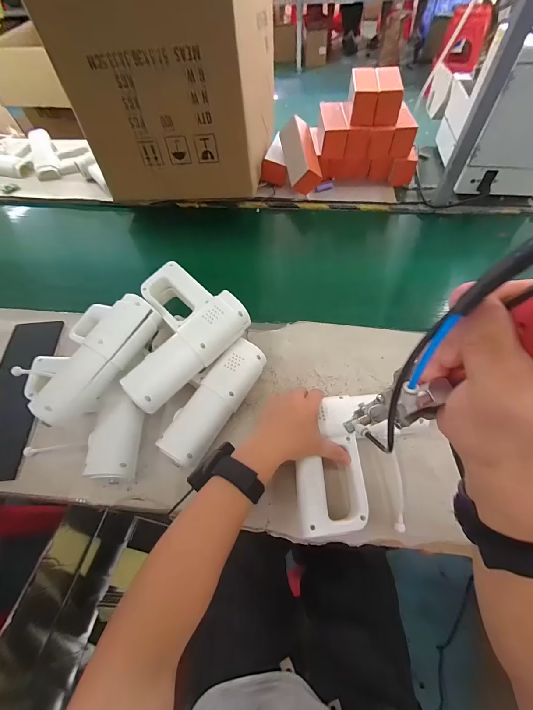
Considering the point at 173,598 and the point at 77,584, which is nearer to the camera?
the point at 173,598

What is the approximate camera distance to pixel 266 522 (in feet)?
1.31

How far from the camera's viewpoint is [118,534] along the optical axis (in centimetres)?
95.0

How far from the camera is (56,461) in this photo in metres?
0.43

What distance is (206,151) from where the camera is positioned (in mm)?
695

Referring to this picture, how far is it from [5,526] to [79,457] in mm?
482

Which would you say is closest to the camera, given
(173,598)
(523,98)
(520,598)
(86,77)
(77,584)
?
(520,598)

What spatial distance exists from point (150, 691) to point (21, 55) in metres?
2.21

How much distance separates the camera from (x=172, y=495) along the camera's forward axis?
42.4 centimetres

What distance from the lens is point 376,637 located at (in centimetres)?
46.8

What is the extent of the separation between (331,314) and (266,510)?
643mm

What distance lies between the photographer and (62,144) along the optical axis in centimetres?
109.9

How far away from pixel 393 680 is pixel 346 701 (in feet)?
0.34

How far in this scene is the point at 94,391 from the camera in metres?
0.44

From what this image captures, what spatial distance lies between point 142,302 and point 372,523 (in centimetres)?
46.5

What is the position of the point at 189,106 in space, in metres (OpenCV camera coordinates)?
(-0.156, -0.507, 0.638)

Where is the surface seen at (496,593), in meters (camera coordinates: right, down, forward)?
(0.172, 0.178, 0.212)

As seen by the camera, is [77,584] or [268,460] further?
[77,584]

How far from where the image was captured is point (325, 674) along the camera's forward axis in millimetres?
405

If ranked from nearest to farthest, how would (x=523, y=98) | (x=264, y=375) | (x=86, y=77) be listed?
1. (x=264, y=375)
2. (x=86, y=77)
3. (x=523, y=98)

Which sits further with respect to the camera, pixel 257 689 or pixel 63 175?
pixel 63 175

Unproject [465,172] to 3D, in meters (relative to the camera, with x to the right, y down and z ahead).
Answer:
(0.495, -0.452, 0.761)

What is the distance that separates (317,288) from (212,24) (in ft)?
2.05
